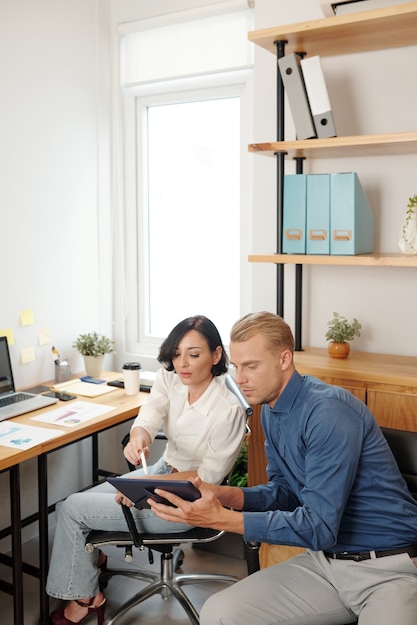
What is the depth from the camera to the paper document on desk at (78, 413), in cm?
264.3
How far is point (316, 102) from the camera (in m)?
2.56
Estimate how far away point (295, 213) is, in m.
2.70
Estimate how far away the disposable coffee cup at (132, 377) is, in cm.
297.1
